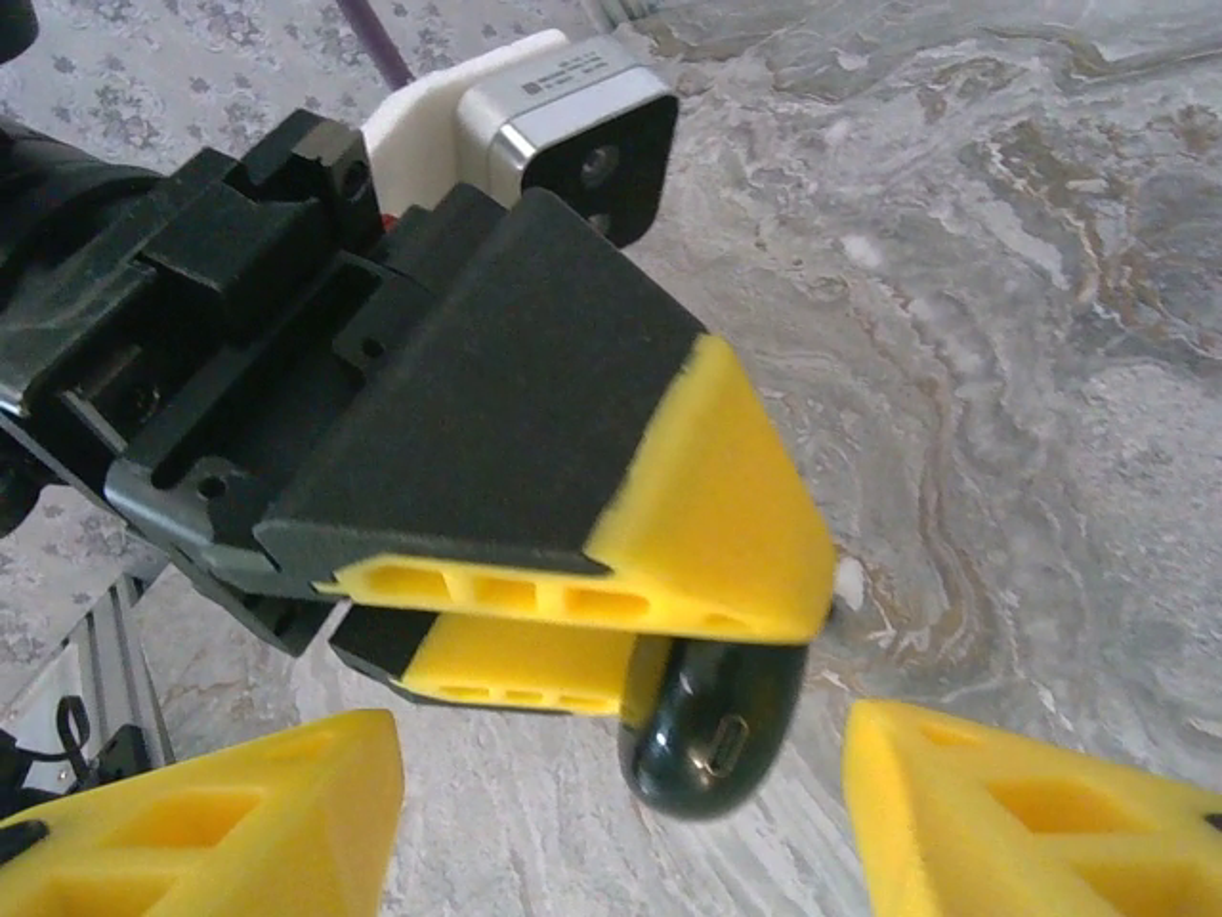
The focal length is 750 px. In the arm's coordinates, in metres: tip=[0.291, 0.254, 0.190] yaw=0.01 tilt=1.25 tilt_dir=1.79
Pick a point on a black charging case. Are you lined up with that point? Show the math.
Black charging case: pixel (711, 736)
Spot straight below the gripper: (669, 771)
Gap right in the picture ~ 0.007 m
Gap up in the picture ~ 0.004 m
Picture right, in the arm's axes = (cos(yaw), sin(yaw)) = (cos(0.01), sin(0.01)) = (1.000, 0.010)
Picture up, in the arm's axes = (-sin(yaw), cos(yaw)) = (-0.010, 1.000)
Move = gap right * picture right + gap up * picture up = 0.007 * (1.000, 0.010) + 0.004 * (-0.010, 1.000) = (0.007, 0.004) m
Target = tip + move = (0.291, 0.254) + (0.007, 0.004) = (0.298, 0.258) m
Distance to move = sqrt(0.007**2 + 0.004**2) = 0.008 m
Lined up (within 0.02 m)? 0.008 < 0.02, so yes
